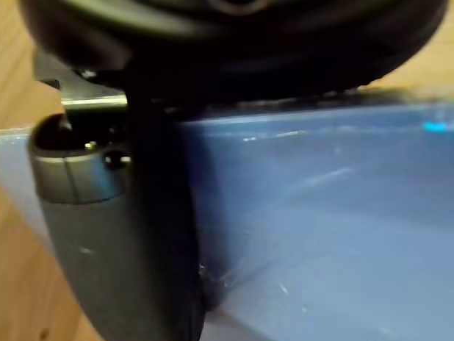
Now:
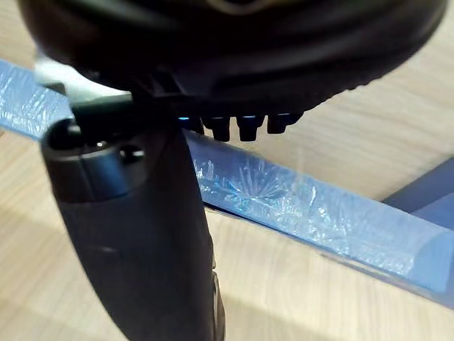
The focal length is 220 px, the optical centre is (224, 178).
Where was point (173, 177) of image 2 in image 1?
on the gripper
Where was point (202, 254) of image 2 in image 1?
on the gripper
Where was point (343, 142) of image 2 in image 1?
out of view
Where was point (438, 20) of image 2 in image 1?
on the gripper
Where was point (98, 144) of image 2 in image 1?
on the gripper
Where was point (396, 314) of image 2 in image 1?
out of view
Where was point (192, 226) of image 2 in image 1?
on the gripper
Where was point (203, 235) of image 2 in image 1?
on the gripper
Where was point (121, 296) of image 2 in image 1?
on the gripper
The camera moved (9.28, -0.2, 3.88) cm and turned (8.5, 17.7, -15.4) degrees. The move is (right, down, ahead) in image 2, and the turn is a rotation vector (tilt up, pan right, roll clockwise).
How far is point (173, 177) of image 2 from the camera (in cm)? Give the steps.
In image 1: it moves with the camera, so can't triangulate
Estimated depth ≈ 6.2 cm
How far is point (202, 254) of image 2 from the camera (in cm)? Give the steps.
In image 1: it moves with the camera, so can't triangulate
Estimated depth ≈ 7.4 cm
